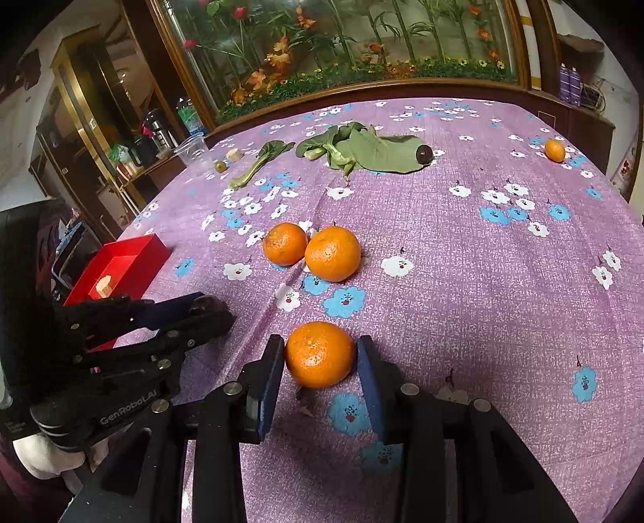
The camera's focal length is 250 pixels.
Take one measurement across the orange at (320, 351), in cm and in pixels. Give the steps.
Real size ~ 3.2 cm
Edges: (320, 321), (320, 389)
Apparent size = 389 - 321 = 68 px
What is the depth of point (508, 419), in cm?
7.7
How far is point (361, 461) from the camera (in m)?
0.090
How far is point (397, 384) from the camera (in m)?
0.079
